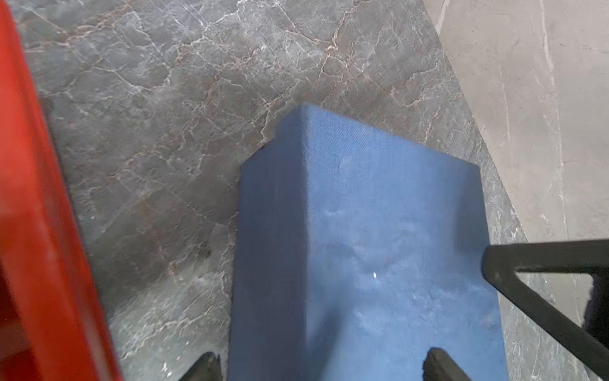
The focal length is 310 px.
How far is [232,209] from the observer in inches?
7.07

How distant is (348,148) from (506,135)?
1.158 ft

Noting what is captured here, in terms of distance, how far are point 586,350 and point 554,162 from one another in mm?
331

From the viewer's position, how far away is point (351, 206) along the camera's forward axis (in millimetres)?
128

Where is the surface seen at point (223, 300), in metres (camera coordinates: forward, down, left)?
(0.166, 0.054, 0.042)

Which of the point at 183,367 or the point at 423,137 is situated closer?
the point at 183,367

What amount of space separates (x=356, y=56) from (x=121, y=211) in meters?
0.208

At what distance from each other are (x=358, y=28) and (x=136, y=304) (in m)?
0.255

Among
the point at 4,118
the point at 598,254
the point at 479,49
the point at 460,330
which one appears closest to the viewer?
the point at 4,118

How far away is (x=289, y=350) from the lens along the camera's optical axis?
0.373 feet

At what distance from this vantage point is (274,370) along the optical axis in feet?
0.397

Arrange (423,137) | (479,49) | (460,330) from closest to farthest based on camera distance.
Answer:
(460,330) < (423,137) < (479,49)

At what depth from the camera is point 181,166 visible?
0.171 meters

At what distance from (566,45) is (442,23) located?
0.136 meters

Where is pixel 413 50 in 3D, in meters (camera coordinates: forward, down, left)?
(0.313, -0.133, -0.112)

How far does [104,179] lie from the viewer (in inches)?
5.96

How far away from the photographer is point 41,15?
15.2 centimetres

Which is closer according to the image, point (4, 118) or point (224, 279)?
point (4, 118)

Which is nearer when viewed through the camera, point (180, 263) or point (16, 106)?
point (16, 106)

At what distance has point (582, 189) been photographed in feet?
1.164

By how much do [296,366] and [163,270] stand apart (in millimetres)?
84

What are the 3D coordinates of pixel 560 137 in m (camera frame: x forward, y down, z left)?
(0.348, -0.059, -0.304)

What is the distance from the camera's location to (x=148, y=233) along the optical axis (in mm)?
156
